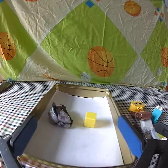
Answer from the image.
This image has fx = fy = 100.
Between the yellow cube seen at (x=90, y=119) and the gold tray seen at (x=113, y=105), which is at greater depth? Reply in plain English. Between the yellow cube seen at (x=90, y=119) and the gold tray seen at (x=113, y=105), the more distant from the lens is the gold tray.
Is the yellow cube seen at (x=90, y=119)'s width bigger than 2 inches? No.
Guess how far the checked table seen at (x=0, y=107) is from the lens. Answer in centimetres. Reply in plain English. Looking through the camera, the checked table seen at (x=0, y=107) is about 25.4 centimetres away.
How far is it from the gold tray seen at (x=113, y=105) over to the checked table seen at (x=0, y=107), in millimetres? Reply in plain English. The estimated distance from the checked table seen at (x=0, y=107) to the gold tray seen at (x=113, y=105) is 371 millimetres.
